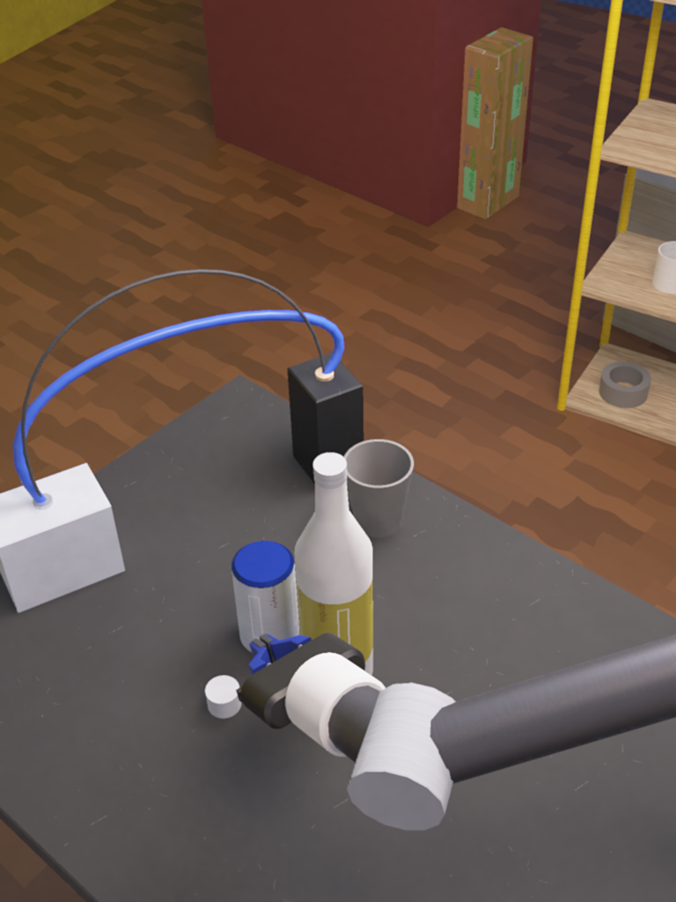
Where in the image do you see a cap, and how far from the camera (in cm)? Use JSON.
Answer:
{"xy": [223, 697], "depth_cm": 120.5}

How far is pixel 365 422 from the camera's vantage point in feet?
8.712

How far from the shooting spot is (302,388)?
1.391m

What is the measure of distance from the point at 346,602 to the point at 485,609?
9.60 inches

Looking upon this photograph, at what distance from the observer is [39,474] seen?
2552 mm

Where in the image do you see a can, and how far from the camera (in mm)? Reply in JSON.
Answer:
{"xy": [265, 591], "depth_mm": 1198}

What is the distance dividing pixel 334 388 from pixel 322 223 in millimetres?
2003

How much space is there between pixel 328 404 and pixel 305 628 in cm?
30.6

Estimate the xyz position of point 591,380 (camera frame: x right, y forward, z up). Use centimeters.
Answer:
(59.6, 273.0, 16.6)

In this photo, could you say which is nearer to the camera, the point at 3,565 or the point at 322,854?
the point at 322,854

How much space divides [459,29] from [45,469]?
152.0 centimetres

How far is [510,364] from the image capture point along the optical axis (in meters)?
2.801

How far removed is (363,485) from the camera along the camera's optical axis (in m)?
1.335

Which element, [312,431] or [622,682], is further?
[312,431]

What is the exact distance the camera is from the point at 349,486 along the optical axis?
1360 millimetres

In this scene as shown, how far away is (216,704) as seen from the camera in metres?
1.202

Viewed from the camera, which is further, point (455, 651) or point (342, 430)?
point (342, 430)

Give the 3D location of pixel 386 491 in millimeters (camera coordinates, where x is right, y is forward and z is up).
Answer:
(56, 1338, -47)

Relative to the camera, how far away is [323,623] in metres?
1.155
